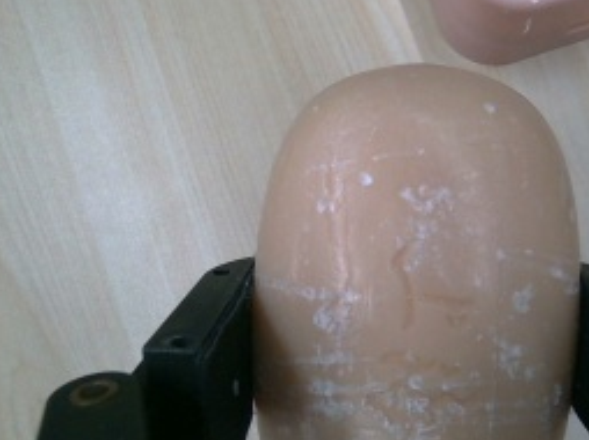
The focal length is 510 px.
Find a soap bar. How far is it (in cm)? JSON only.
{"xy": [416, 281], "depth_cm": 7.2}
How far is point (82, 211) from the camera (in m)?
0.174
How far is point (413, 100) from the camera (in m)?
0.077
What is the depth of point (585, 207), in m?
0.174
